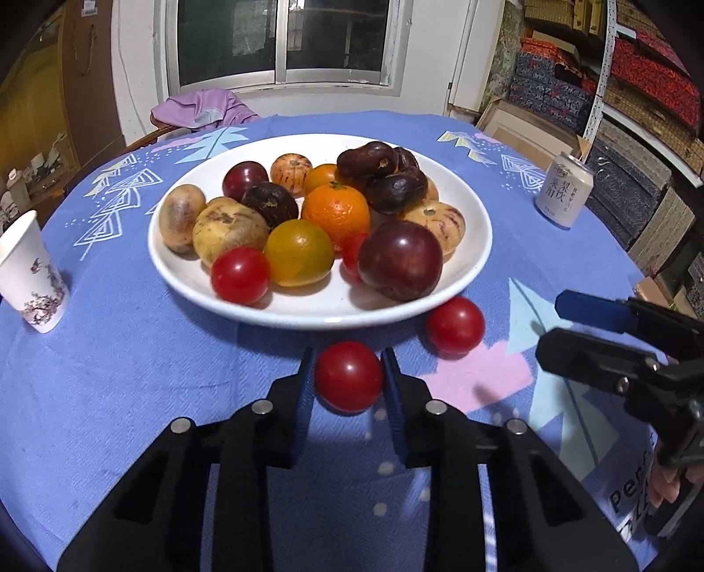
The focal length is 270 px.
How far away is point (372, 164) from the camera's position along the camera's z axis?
0.159 meters

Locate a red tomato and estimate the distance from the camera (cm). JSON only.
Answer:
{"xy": [349, 376], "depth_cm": 10.3}

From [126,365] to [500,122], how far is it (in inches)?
63.44

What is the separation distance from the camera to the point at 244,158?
0.240 meters

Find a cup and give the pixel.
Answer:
[31,273]

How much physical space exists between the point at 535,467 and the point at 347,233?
0.147 meters

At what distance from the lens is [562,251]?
23.2 cm

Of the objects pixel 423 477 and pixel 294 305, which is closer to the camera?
pixel 423 477

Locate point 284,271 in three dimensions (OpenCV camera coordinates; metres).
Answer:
(-0.031, -0.009, 0.133)

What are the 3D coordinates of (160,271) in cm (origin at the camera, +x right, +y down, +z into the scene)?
(-9.8, -1.0, 11.8)

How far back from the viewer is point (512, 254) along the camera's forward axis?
21.2 centimetres

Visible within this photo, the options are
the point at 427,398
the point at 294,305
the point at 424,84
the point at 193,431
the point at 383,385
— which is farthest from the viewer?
the point at 424,84

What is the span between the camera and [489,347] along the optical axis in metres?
0.147

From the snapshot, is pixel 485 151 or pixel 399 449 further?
pixel 485 151

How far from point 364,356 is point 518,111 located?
4.926 feet

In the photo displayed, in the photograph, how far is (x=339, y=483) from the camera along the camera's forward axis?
9.7cm

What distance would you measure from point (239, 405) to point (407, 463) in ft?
0.281

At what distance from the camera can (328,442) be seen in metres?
0.109

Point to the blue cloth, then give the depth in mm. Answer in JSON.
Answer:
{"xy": [132, 374], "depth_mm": 114}

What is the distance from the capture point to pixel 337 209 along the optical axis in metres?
0.155

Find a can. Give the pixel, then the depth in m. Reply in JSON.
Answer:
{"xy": [564, 189], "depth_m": 0.234}

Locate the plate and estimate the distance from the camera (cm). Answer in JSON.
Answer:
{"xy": [475, 247], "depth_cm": 15.9}
